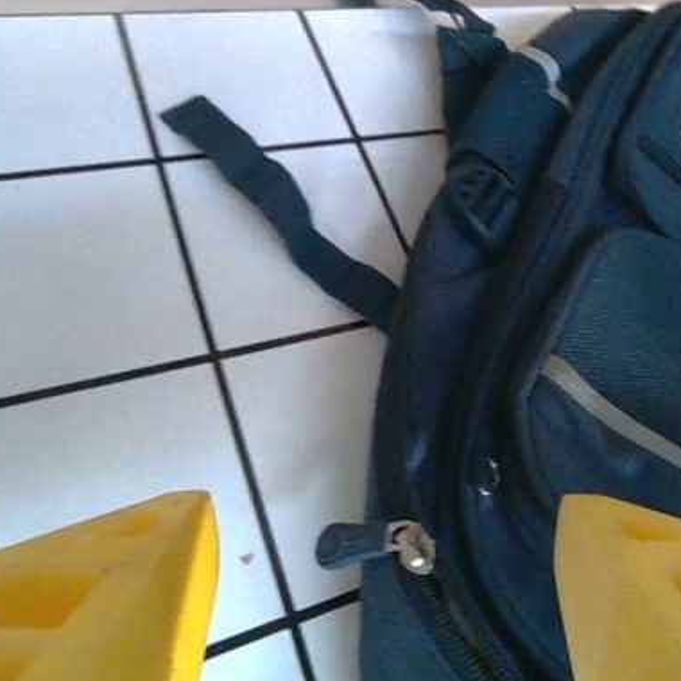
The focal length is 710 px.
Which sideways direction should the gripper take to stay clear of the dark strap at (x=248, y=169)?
Right.
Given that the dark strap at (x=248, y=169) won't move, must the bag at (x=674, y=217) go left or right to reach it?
Left.
